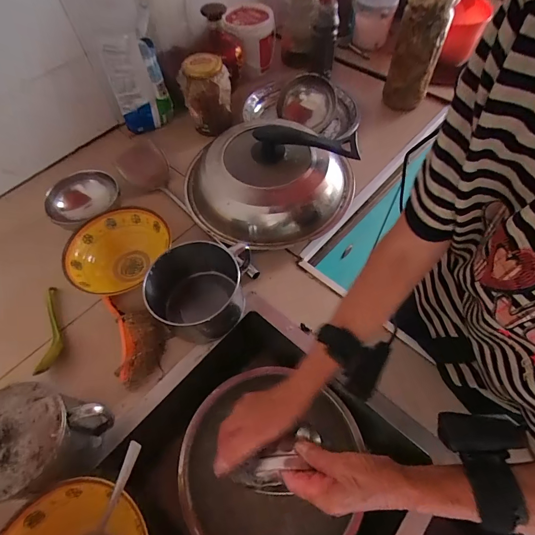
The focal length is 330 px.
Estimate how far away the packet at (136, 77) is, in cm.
70.7
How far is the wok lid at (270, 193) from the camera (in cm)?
58.1
